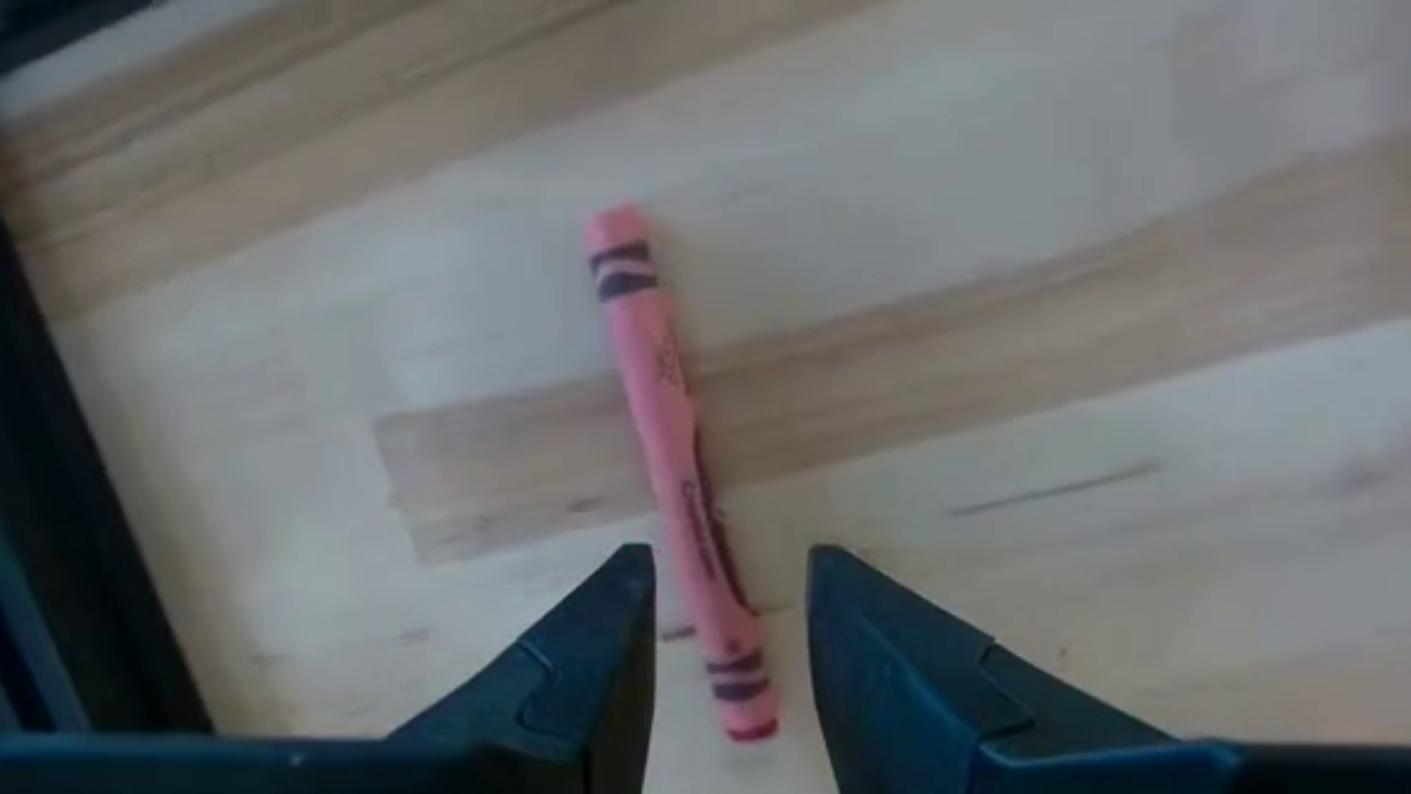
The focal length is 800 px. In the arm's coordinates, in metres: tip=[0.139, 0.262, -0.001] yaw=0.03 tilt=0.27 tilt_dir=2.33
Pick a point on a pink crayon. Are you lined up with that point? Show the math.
Pink crayon: at (638, 302)
Where the gripper would land: (745, 565)
Error right in the image ≈ -0.015 m
Error up in the image ≈ 0.039 m
Image right, in the arm's axes = (cos(yaw), sin(yaw)) = (cos(0.03), sin(0.03)) = (1.000, 0.030)
Image up, in the arm's axes = (-sin(yaw), cos(yaw)) = (-0.030, 1.000)
Move = error right × image right + error up × image up = -0.015 × (1.000, 0.030) + 0.039 × (-0.030, 1.000) = (-0.016, 0.039) m
Target = tip + move = (0.139, 0.262) + (-0.016, 0.039) = (0.123, 0.301) m
Length of the move = √((-0.016)² + 0.039²) = 0.042 m
Lined up (within 0.02 m)? 0.042 ≥ 0.02, so no
